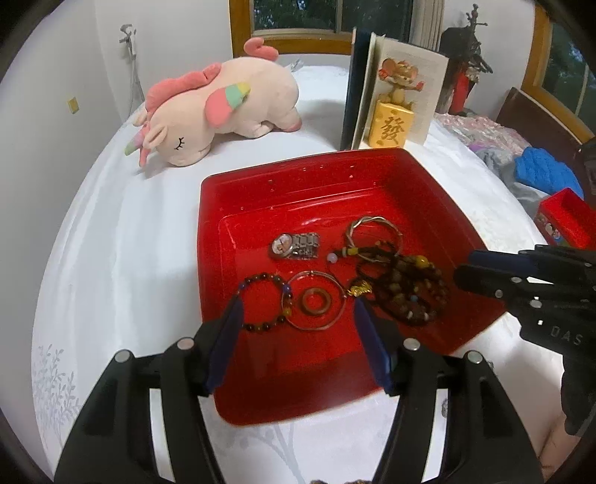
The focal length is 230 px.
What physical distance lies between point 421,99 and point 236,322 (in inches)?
18.19

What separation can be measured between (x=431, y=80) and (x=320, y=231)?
363 millimetres

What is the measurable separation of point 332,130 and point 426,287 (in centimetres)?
34.5

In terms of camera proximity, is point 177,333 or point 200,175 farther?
point 200,175

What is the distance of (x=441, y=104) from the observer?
1.64 m

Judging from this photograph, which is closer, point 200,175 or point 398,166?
point 398,166

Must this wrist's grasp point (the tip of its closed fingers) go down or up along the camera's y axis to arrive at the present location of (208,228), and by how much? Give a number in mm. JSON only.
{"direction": "up", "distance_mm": 51}

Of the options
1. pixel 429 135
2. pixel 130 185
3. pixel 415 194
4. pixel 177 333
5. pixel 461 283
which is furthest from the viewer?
pixel 429 135

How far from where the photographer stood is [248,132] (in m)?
0.37

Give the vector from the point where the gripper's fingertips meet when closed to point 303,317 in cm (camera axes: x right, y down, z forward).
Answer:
(0.5, 3.2, 7.6)

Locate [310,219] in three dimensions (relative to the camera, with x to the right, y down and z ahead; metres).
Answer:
(0.014, -0.031, 0.275)

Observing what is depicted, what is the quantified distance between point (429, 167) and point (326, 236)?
0.868 feet

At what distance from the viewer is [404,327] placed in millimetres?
196

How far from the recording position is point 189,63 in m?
1.09

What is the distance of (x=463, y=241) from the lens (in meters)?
0.19

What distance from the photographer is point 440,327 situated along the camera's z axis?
19.1 centimetres

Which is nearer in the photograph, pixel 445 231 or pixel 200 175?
pixel 445 231

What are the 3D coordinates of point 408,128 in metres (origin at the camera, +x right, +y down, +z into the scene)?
(0.196, -0.209, 0.335)

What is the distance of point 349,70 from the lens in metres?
0.25

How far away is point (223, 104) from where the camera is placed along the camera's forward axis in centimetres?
27.4

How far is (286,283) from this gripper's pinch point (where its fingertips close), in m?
0.09

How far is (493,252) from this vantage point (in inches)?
5.02

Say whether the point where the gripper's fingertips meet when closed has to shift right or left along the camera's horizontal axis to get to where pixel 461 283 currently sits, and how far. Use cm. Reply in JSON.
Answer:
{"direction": "right", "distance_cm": 11.2}

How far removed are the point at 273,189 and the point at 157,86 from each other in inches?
9.89

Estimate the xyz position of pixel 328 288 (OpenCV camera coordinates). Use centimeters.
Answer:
(2.9, 4.3, 22.3)

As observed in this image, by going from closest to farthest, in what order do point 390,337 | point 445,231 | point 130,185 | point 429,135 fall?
point 390,337 < point 445,231 < point 130,185 < point 429,135

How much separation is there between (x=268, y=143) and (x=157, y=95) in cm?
21.7
